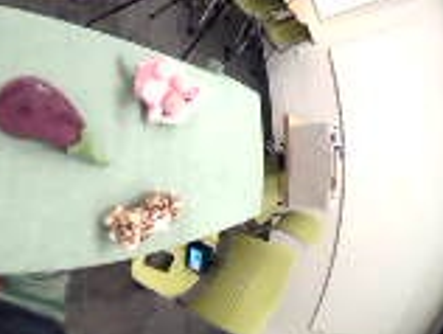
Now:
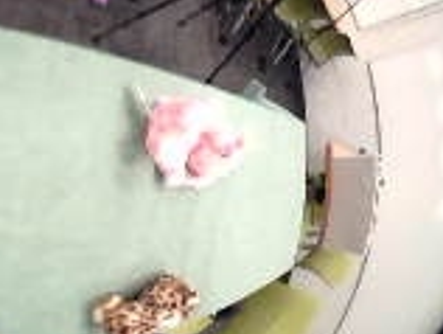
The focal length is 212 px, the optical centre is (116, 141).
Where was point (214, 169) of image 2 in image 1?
[182, 111]
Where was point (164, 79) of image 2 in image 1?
[142, 52]
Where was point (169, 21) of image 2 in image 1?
[142, 14]
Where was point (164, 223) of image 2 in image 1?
[148, 153]
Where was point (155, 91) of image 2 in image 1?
[138, 58]
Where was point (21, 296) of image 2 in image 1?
[48, 206]
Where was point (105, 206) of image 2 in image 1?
[106, 136]
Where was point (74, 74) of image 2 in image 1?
[82, 46]
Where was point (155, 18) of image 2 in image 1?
[129, 12]
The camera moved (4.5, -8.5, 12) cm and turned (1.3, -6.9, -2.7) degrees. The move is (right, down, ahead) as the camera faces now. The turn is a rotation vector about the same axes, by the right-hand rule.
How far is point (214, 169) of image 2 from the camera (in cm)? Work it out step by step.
Match in image 1: (182, 111)
Lens distortion: too large to triangulate
Depth by eye ≈ 27.6 cm
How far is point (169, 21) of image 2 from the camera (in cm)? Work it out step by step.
Match in image 1: (142, 14)
Lens distortion: too large to triangulate
Depth by eye ≈ 129.2 cm
